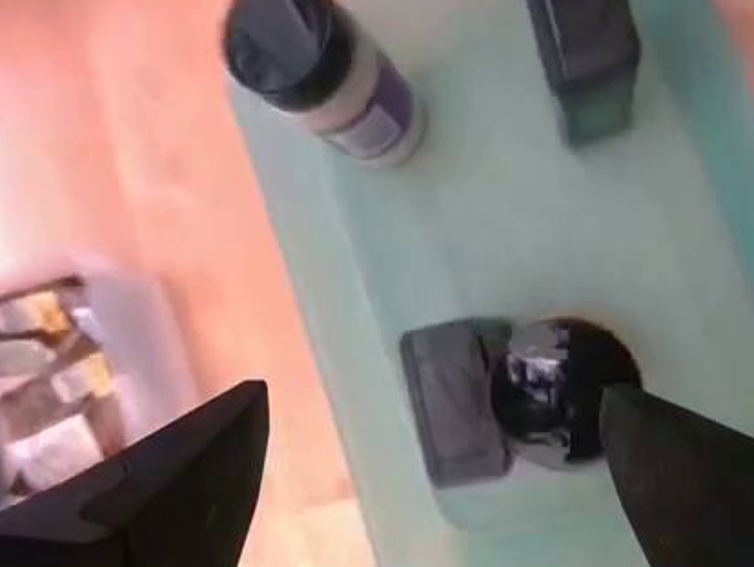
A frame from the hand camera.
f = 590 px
Query: gripper-frame offset to the black lid at [290, 28]?
Result: Left: 43 millimetres, up: 78 millimetres, forward: 124 millimetres
